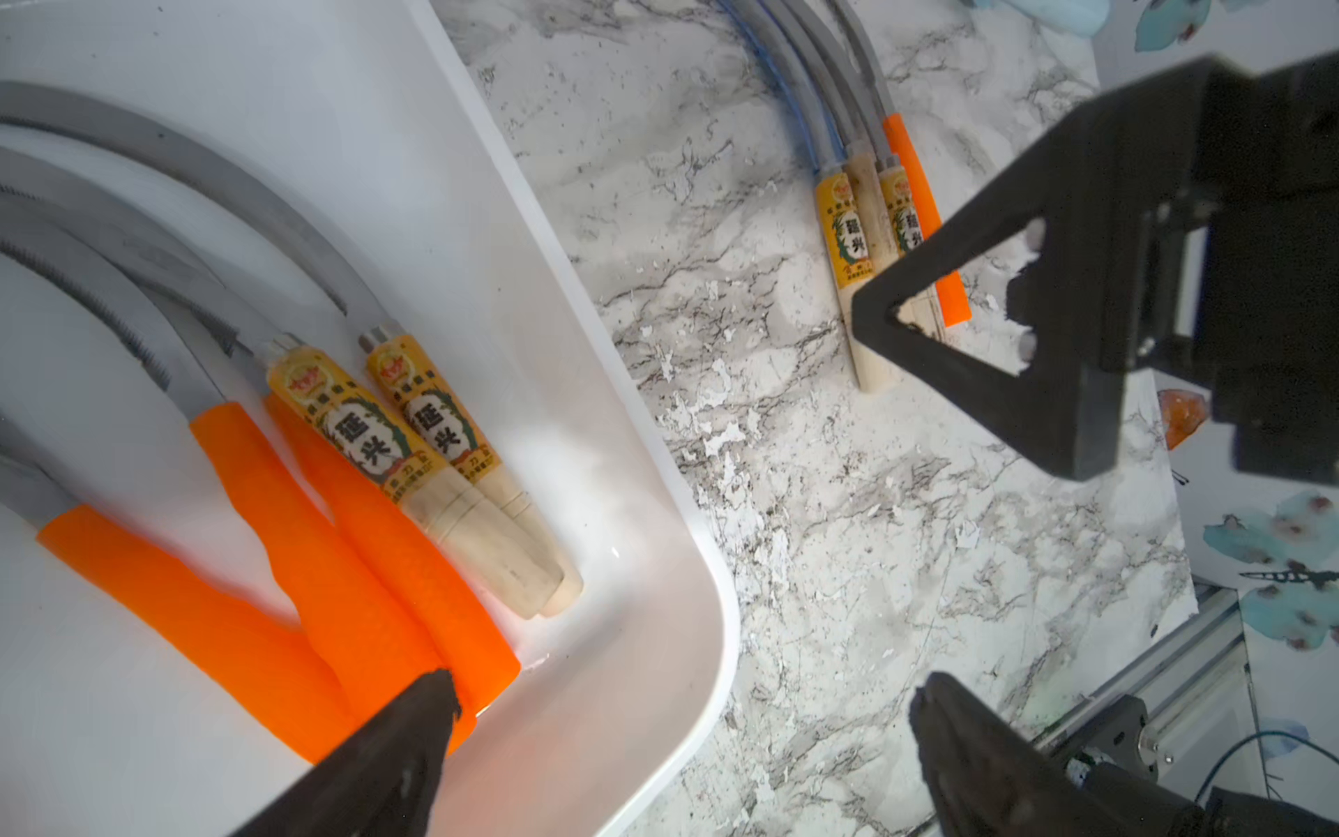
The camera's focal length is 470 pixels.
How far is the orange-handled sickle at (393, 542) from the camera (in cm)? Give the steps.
True span ≈ 12.3 cm
Endpoints: (316, 432), (499, 694)
Span in the image = sqrt((499 - 316)^2 + (694 - 432)^2) = 320 px
Depth = focal length * true span / span in the image = 470 * 12.3 / 320 = 18.1 cm
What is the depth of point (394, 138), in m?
0.214
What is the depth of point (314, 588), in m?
0.170
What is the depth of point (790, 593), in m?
0.283
